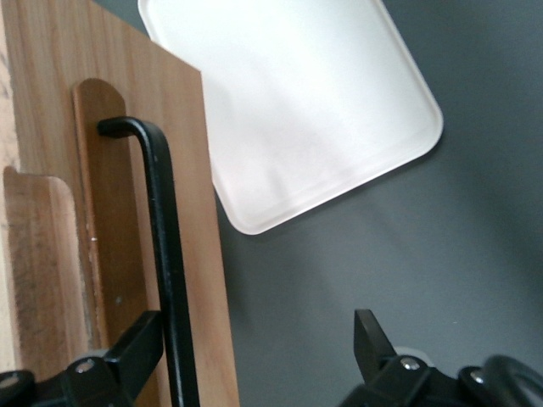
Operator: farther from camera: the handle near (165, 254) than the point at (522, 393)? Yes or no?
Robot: Yes
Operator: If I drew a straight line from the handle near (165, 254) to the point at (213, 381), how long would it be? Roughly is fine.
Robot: Approx. 12 centimeters
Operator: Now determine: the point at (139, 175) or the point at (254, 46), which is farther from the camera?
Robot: The point at (254, 46)
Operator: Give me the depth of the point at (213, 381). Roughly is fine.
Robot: Approx. 22 centimeters
